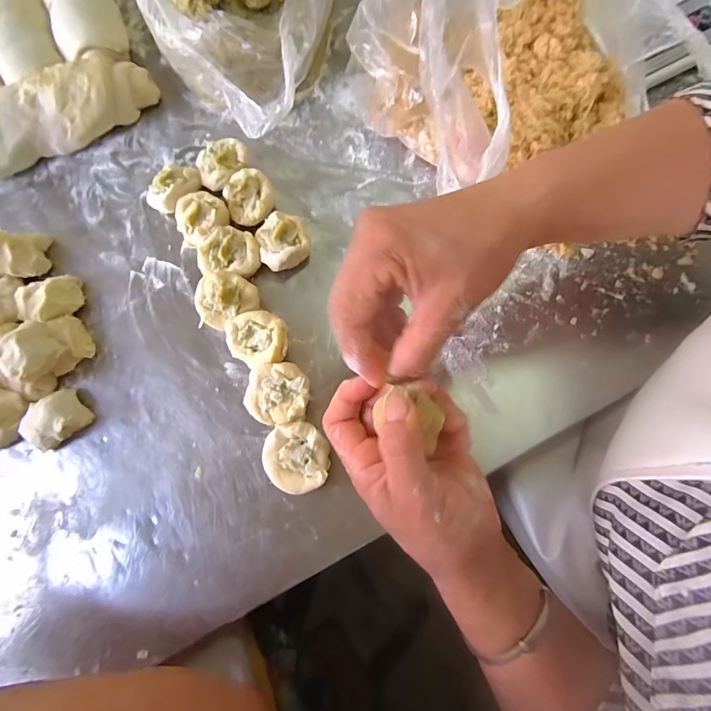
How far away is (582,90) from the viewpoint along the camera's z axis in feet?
1.201

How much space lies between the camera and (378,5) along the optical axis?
35.2cm

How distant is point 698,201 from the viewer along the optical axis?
23.7 cm

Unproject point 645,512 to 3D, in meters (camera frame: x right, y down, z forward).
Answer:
(0.146, 0.079, 0.204)

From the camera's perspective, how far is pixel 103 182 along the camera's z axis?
424mm

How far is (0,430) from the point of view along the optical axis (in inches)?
13.68

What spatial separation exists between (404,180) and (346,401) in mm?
254

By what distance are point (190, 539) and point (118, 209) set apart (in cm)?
32.7

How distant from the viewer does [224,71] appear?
1.325ft

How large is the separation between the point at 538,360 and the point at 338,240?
213 millimetres

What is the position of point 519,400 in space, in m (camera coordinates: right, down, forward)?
(0.136, 0.038, 0.338)

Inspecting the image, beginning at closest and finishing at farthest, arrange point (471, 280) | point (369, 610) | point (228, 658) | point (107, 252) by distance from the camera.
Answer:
point (471, 280) < point (228, 658) < point (107, 252) < point (369, 610)

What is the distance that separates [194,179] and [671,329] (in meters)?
0.450

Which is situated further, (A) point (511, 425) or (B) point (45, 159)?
(B) point (45, 159)

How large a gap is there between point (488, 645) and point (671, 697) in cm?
9.7

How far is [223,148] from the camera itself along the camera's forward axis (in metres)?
0.394

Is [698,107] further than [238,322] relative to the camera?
No

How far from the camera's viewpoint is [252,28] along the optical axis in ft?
1.249

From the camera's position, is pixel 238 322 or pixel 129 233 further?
pixel 129 233

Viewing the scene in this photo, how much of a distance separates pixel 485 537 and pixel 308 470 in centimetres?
13.4

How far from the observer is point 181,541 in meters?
0.327

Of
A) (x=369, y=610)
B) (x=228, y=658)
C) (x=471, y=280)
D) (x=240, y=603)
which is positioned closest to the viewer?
(x=471, y=280)

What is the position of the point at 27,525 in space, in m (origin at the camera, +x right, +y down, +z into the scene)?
(-0.277, 0.144, 0.340)
